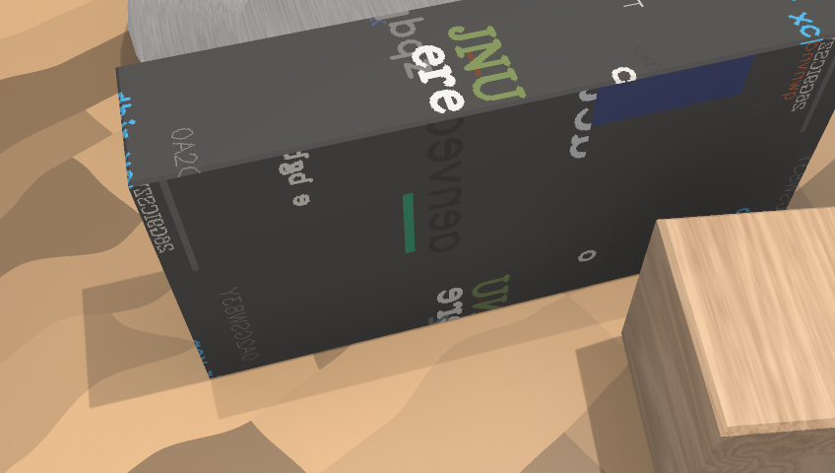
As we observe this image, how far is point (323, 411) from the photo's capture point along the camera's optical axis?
255mm

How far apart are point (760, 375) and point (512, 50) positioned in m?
0.091

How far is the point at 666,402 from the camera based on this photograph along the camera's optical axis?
0.743ft

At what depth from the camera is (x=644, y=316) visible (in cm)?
24.0

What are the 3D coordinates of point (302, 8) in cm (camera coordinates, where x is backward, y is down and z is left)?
(-35.1, -8.7, 4.4)

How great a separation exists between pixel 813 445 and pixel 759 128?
83mm

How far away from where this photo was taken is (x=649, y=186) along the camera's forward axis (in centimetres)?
24.4

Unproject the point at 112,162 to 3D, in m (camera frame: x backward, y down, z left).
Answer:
(-0.312, -0.025, 0.104)

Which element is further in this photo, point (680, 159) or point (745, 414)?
point (680, 159)

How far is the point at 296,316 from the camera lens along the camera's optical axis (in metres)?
0.248

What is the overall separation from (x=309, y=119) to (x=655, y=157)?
0.091 m

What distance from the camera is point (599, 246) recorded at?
261 millimetres

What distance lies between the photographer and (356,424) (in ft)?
0.829

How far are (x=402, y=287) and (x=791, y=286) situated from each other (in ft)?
0.323

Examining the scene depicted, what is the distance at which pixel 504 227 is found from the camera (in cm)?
24.1

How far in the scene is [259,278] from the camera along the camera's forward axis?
0.754 feet

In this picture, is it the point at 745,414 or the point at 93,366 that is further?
the point at 93,366

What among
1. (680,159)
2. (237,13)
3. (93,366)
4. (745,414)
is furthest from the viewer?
(237,13)

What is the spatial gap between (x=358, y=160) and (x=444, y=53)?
0.033m

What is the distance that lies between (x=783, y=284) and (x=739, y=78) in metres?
0.050

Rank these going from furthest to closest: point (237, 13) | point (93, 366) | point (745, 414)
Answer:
point (237, 13), point (93, 366), point (745, 414)

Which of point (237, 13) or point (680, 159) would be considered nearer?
point (680, 159)

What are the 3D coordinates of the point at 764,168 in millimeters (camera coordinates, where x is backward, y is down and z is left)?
(-252, -19, -95)
